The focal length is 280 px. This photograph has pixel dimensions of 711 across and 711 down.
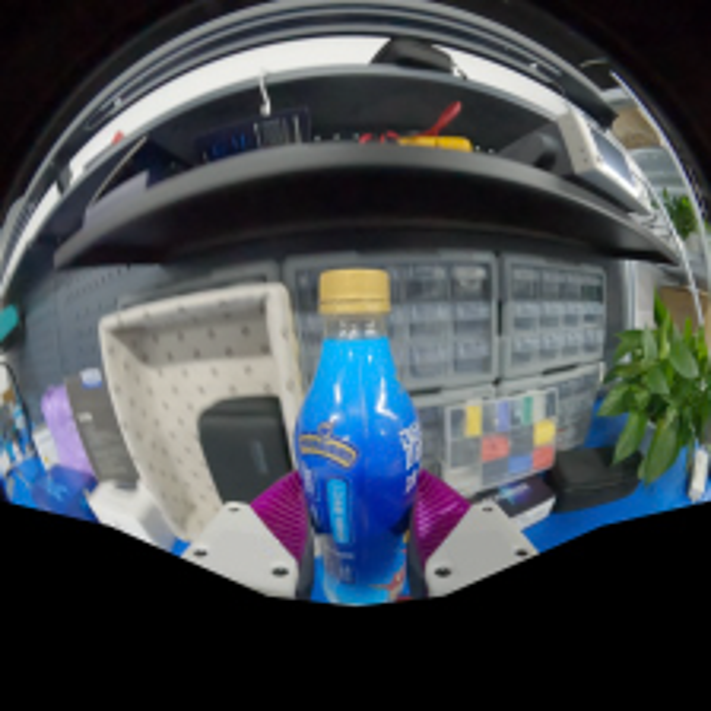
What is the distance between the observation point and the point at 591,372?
1.271 feet

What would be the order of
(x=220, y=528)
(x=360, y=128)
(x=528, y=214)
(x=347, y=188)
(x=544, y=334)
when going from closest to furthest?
(x=220, y=528) < (x=347, y=188) < (x=528, y=214) < (x=544, y=334) < (x=360, y=128)

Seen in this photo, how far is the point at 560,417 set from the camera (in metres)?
0.405

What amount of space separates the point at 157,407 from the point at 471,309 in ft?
1.540

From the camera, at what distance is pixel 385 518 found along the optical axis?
0.097 metres

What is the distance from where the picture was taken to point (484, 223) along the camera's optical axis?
0.425 metres

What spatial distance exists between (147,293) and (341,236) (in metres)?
0.335

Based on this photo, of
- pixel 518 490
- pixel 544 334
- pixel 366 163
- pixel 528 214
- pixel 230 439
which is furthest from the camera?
pixel 544 334

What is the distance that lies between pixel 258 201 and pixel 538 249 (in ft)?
1.821

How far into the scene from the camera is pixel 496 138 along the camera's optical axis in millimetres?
387

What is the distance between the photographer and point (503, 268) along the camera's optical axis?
0.332 metres

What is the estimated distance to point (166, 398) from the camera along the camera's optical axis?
32.4 centimetres

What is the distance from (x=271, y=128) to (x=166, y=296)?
28.5cm

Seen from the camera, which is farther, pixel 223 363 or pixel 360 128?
pixel 360 128

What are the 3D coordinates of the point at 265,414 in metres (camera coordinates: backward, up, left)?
(-0.266, -0.061, 0.094)

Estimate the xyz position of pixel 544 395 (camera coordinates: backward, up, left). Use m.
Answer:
(-0.344, -0.062, -0.281)

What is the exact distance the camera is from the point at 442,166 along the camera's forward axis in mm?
175

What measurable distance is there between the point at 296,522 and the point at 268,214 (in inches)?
13.25

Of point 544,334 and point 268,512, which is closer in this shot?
point 268,512

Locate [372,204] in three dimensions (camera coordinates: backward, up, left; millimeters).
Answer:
(-315, 188, -20)

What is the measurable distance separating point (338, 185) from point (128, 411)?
36.5cm

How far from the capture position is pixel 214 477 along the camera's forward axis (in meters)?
0.270

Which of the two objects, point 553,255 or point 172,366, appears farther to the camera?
point 553,255
